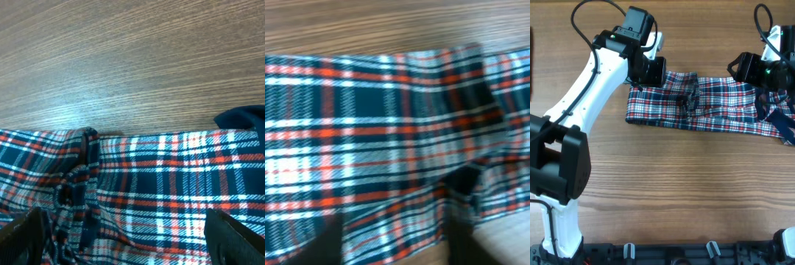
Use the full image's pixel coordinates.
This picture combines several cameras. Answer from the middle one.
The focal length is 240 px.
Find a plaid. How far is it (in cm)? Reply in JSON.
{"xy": [345, 132], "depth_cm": 17.9}
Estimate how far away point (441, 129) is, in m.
0.20
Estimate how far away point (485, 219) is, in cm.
24.5
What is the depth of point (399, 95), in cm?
19.1
